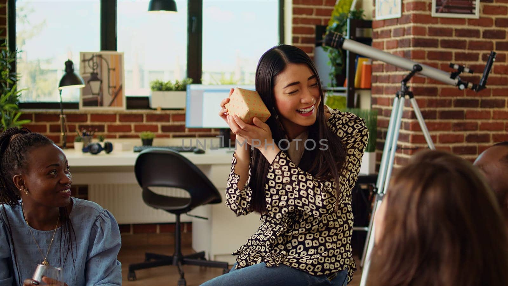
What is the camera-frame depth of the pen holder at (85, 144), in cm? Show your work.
Edge pixels: (85, 135), (85, 152)
Physical size across the line of sight ~ 11.3 cm
Size in pixels = 152 - 135 = 17 px
Focal length ~ 540 px
Distance from the camera = focal length * physical size / size in pixels = 540 * 11.3 / 17 = 358.9 cm
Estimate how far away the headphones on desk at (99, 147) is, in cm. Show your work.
Edge pixels: (82, 149), (113, 147)
Physical size across the line of sight ~ 20.6 cm
Size in pixels = sqrt((113 - 82)**2 + (149 - 147)**2) = 31 px
Distance from the camera = focal length * physical size / size in pixels = 540 * 20.6 / 31 = 358.8 cm
